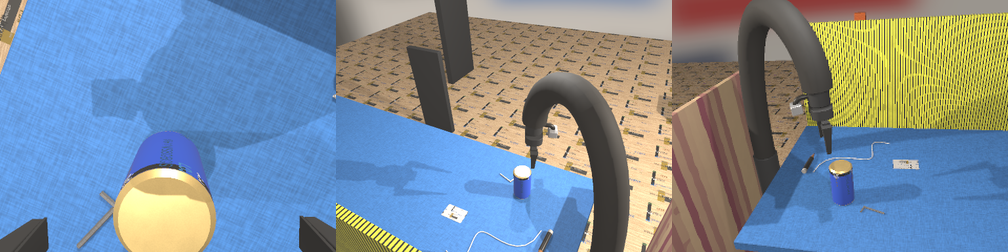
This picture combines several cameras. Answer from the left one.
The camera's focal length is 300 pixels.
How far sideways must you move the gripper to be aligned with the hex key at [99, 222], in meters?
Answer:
Approximately 0.074 meters left.
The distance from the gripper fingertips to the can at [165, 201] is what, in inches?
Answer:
About 2.9 inches.
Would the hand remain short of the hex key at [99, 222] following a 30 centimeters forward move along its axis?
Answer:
No.
